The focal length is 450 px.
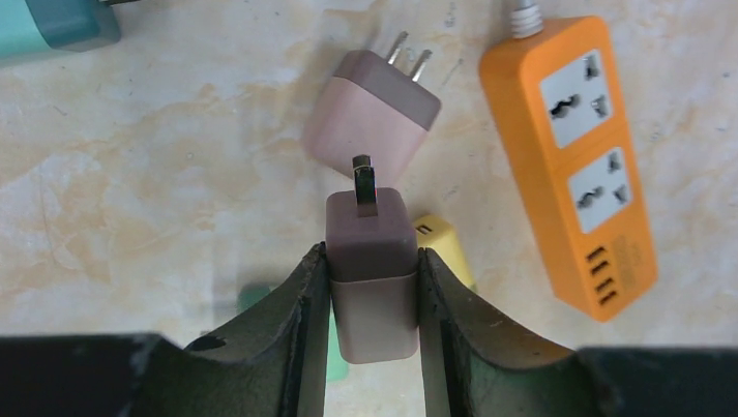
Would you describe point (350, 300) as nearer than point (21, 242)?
Yes

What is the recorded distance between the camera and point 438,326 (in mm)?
90

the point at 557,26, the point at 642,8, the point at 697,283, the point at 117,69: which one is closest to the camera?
the point at 117,69

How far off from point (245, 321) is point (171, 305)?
0.394 feet

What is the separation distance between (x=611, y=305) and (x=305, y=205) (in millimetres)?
175

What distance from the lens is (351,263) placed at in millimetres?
126

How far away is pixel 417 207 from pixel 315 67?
8.1 cm

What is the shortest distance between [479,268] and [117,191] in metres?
0.175

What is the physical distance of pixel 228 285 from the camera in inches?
7.70

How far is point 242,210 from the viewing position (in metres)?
0.189

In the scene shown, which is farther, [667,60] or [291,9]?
[667,60]

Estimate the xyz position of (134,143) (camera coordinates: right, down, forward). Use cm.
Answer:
(-8.8, -2.4, 16.8)

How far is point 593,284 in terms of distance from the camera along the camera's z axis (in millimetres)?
232

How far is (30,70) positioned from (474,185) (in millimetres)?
188

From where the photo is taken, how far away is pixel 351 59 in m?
0.168

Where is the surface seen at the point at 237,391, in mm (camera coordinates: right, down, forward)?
(-14, 20, 48)

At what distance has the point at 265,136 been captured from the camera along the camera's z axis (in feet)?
0.603

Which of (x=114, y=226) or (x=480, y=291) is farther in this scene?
(x=480, y=291)

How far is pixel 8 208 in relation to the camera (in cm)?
16.0

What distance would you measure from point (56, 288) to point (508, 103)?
201mm

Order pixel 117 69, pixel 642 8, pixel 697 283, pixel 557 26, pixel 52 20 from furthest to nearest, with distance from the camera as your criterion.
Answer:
pixel 697 283 → pixel 642 8 → pixel 557 26 → pixel 117 69 → pixel 52 20

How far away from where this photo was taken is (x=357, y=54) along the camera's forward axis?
0.165 metres

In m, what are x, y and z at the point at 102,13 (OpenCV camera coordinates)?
(-0.077, -0.057, 0.129)
